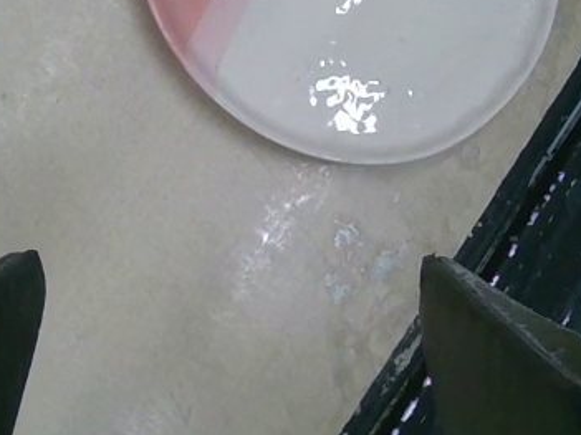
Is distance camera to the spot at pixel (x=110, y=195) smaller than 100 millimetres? nope
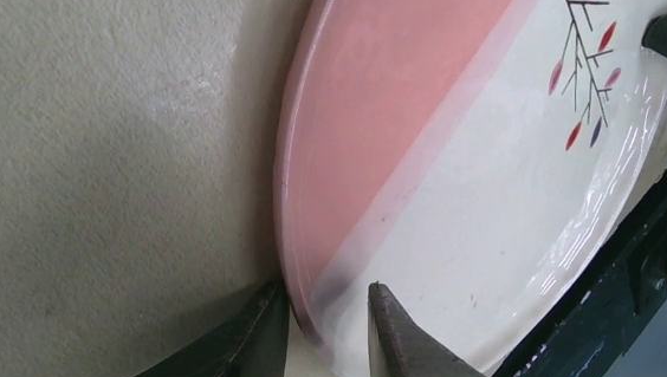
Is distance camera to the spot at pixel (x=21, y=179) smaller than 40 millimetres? nope
